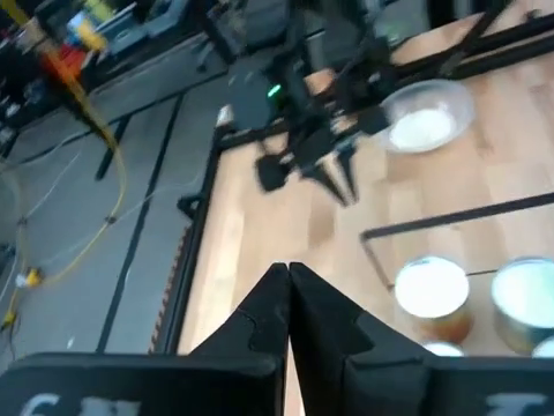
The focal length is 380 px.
(1) Estimate the distance from the camera to point 162,123. Use cm. No need to be exact.
Solution: Depth: 303 cm.
(2) From the camera's point of view, is point 436,46 or point 79,296 farther away?
Solution: Point 79,296 is further.
(3) Which is the more distant of point 140,214 and point 369,363?
Solution: Point 140,214 is further.
(4) How much distance separates the camera from point 148,197 (cm)? No need to be exact.
Solution: Close to 252 cm.
(5) Camera distance of point 281,255 (cm)? No need to be exact.
Solution: Point 281,255 sits about 67 cm away.
(6) How distant is point 140,214 from point 148,197 (cm)? No need to be exact.
Solution: Around 14 cm, point to point.
(7) Can you estimate how far point 436,46 is from point 281,255 (cm)? No need to be exact.
Solution: That's roughly 54 cm.
